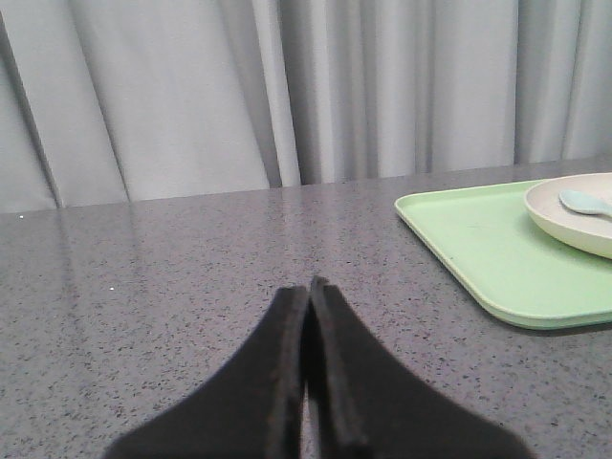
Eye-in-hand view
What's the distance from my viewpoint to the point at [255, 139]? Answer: 64 cm
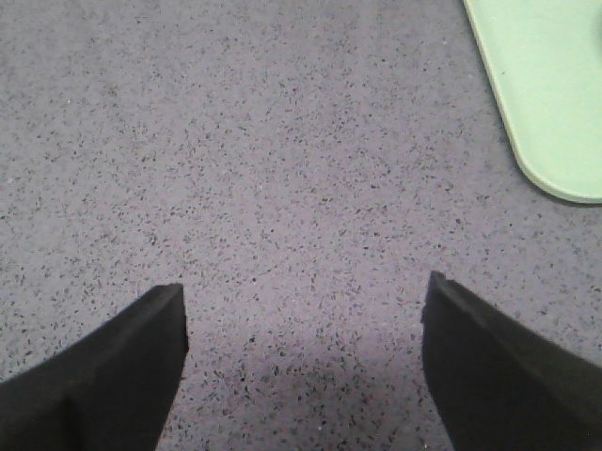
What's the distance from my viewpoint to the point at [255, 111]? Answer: 32 cm
